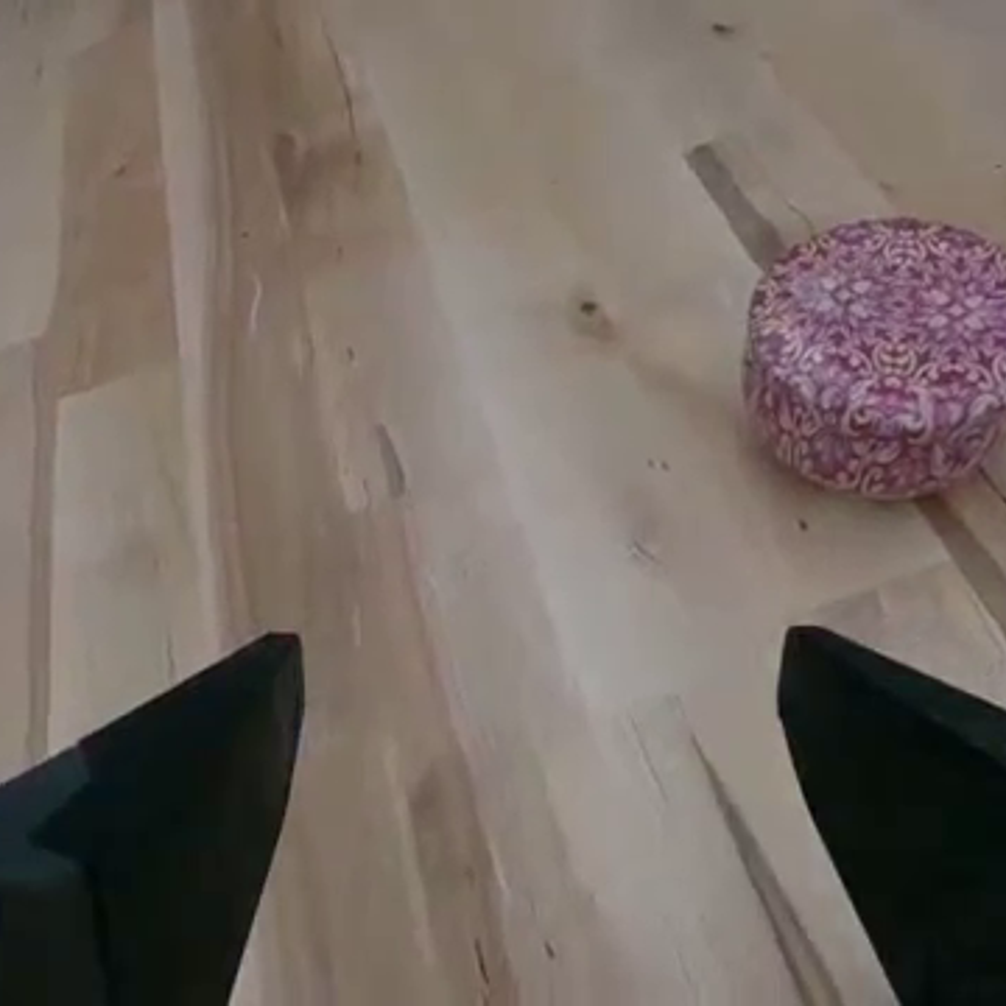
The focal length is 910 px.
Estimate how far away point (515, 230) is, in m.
0.295
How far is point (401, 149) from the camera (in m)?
0.332
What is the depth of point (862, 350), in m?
0.191
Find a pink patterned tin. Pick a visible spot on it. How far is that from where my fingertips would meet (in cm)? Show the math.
Where the fingertips would meet: pixel (544, 663), depth ≈ 10.9 cm
Pink patterned tin: pixel (898, 347), depth ≈ 19.0 cm
Ahead = object depth - fingertip depth = 19.0 - 10.9 = 8.1 cm
Right of the fingertips ≈ 8.2 cm
Down from the fingertips ≈ -5.2 cm
Distance = √(ahead² + right² + down²) = √(8.1² + 8.2² + (-5.2)²) = 12.6 cm
